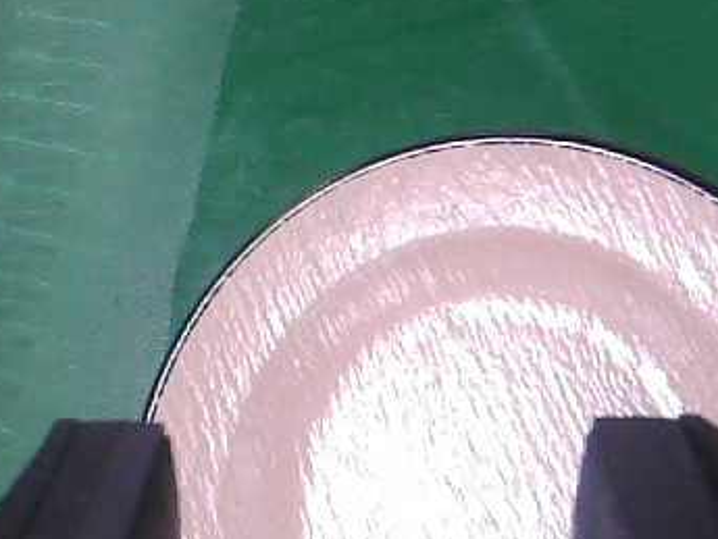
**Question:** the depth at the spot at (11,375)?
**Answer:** about 41.5 cm

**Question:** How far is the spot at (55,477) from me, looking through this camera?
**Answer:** about 10.1 cm

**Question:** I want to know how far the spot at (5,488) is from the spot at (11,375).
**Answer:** about 4.4 cm

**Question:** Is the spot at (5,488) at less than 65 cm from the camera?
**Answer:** yes

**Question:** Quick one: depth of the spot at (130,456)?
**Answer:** about 10.4 cm

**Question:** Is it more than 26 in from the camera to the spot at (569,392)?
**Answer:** no

